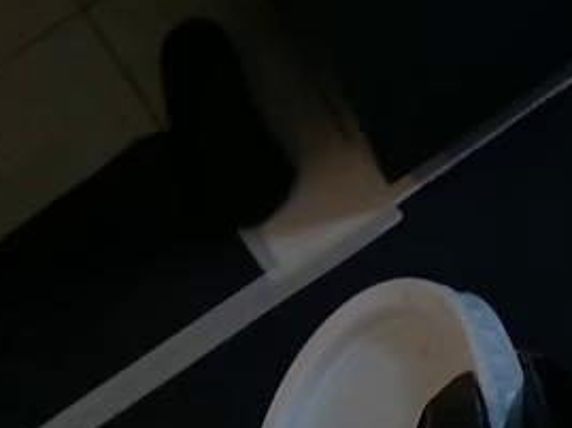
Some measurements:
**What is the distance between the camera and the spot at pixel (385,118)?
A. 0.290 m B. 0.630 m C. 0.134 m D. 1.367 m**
B

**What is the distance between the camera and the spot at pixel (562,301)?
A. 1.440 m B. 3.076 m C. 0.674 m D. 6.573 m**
C

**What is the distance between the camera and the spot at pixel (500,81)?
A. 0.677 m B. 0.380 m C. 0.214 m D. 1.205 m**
A

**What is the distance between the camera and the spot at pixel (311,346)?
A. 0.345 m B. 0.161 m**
B

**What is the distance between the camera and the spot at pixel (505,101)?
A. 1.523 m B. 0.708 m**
B

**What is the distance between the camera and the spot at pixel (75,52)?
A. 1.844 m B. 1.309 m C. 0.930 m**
C

